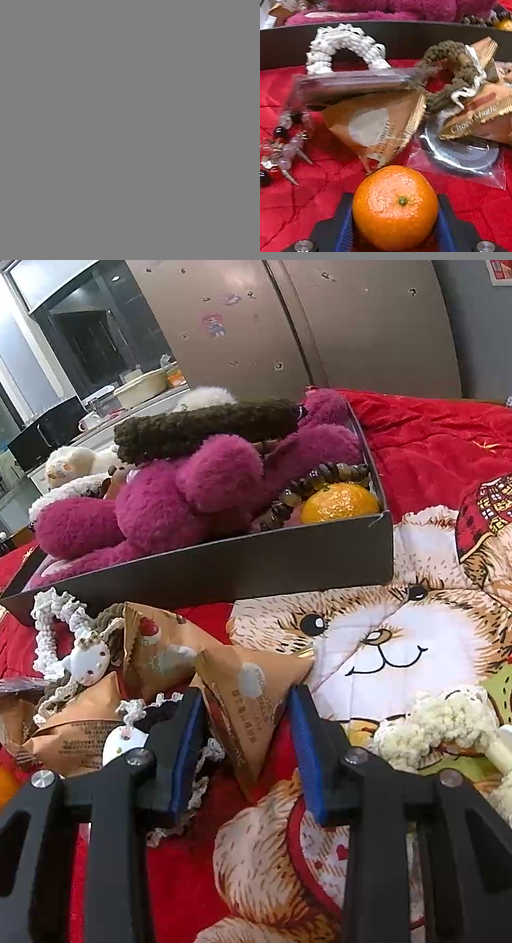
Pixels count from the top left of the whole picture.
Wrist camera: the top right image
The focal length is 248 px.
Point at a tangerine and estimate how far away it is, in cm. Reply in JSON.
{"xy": [391, 218], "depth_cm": 9.2}
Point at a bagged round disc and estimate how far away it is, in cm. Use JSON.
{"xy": [459, 154], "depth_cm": 15.4}
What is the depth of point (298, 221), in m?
0.117
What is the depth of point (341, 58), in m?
0.194
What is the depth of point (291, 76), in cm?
18.9
